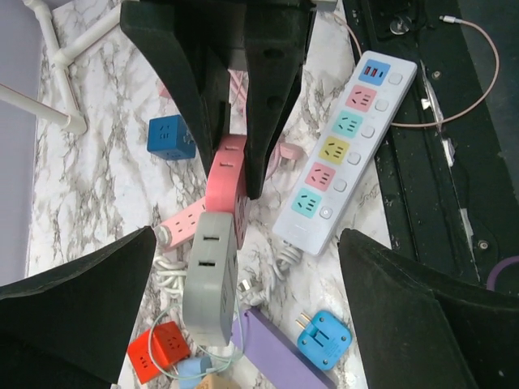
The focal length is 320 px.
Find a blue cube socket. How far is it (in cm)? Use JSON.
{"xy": [170, 141], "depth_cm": 51.4}
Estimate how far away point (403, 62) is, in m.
0.440
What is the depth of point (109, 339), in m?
0.107
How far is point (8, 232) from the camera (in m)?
0.648
